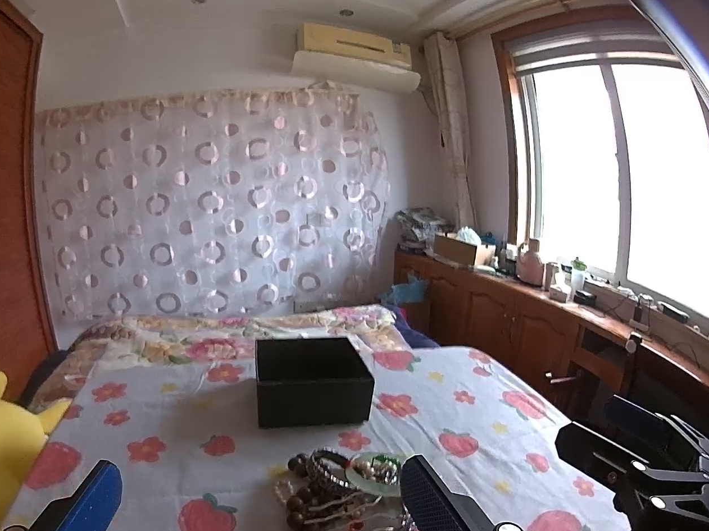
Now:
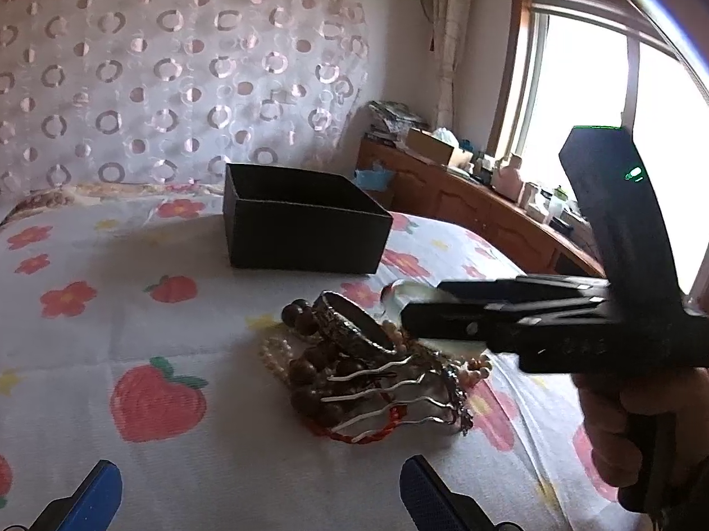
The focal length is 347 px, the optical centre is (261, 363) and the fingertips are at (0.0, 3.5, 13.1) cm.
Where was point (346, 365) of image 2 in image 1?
[325, 498]
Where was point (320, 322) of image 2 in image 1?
[310, 472]
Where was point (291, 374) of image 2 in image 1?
[287, 505]
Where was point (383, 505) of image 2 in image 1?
out of view
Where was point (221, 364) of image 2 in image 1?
[247, 498]
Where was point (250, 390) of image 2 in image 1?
[265, 514]
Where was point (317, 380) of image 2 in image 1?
[303, 509]
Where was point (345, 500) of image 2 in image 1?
out of view
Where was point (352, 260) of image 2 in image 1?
[348, 414]
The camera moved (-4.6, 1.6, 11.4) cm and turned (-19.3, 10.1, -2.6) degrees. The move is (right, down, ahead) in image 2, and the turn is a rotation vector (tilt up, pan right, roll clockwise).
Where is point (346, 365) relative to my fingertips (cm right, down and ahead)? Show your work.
Match in image 1: (325, 498)
Lens distortion: small
Without the rotation = (325, 498) rotated by (19.3, -10.1, 2.6) degrees = (257, 375)
Parallax in x = 257 - 346 = -89 px
Pixels from centre = 257 - 261 = -4 px
Depth = (focal length * move right - pixels from centre * move ahead) / parallax = (347 * (-4.6) - (-4) * 11.4) / (-89) = (-1596.2 - (-45.6)) / (-89) = -1550.6 / (-89) = 17.4 cm
Right of the camera = (x - centre x) * depth / focal length = (346 - 261) * 17.4 / 347 = 4.3 cm
Down from the camera = (y - centre y) * depth / focal length = (365 - 363) * 17.4 / 347 = 0.1 cm
From the fingertips = (right, down, depth) - fingertips = (4.3, 0.1, 17.4) - (0.0, 3.5, 13.1) = (4.3, -3.4, 4.3) cm
If I closed now, would that point be between the fingertips? no
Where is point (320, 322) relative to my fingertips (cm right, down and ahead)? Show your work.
Match in image 1: (310, 472)
Lens distortion: small
Without the rotation = (310, 472) rotated by (19.3, -10.1, 2.6) degrees = (245, 352)
Parallax in x = 245 - 320 = -75 px
Pixels from centre = 245 - 261 = -16 px
Depth = (focal length * move right - pixels from centre * move ahead) / parallax = (347 * (-4.6) - (-16) * 11.4) / (-75) = (-1596.2 - (-182.4)) / (-75) = -1413.8 / (-75) = 18.9 cm
Right of the camera = (x - centre x) * depth / focal length = (320 - 261) * 18.9 / 347 = 3.2 cm
Down from the camera = (y - centre y) * depth / focal length = (322 - 363) * 18.9 / 347 = -2.2 cm
From the fingertips = (right, down, depth) - fingertips = (3.2, -2.2, 18.9) - (0.0, 3.5, 13.1) = (3.2, -5.7, 5.8) cm
If I closed now, would that point be between the fingertips? no
